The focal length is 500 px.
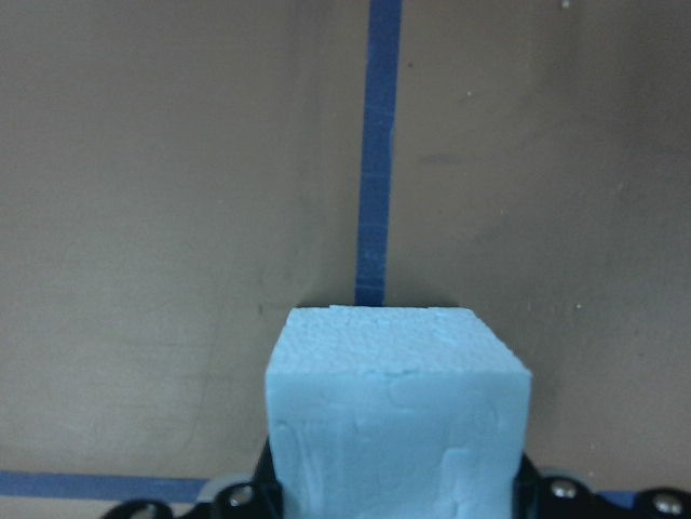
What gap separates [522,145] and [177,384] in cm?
14.1

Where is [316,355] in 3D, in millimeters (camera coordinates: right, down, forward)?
(-7, 23, 121)

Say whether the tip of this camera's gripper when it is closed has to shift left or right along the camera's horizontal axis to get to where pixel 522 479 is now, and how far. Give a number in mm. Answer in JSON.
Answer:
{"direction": "right", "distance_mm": 27}

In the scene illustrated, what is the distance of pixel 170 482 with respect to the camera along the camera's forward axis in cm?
18.0

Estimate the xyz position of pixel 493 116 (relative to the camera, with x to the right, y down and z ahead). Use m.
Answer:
(0.047, -0.046, 0.160)

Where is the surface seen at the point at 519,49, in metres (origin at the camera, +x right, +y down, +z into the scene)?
(0.054, -0.066, 0.157)

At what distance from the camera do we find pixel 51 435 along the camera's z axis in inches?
6.96

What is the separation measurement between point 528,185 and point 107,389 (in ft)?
0.521

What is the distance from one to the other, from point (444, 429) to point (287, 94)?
0.359ft

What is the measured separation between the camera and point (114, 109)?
0.159m

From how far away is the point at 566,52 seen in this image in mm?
157

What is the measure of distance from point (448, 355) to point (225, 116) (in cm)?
10.1

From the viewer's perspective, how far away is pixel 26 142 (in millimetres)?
161

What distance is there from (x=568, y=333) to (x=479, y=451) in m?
0.077

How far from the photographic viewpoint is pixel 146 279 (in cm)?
16.8

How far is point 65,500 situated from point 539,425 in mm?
173

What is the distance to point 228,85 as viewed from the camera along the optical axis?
15.8cm

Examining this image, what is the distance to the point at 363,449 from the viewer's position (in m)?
0.112

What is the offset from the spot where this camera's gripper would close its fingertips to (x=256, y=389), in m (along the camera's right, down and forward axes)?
(-0.043, -0.012, 0.014)

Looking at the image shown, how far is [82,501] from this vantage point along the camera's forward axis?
181 mm

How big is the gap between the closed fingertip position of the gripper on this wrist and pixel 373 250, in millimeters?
61

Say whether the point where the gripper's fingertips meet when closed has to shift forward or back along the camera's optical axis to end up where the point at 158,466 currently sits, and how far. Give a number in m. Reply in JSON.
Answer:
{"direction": "forward", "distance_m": 0.019}
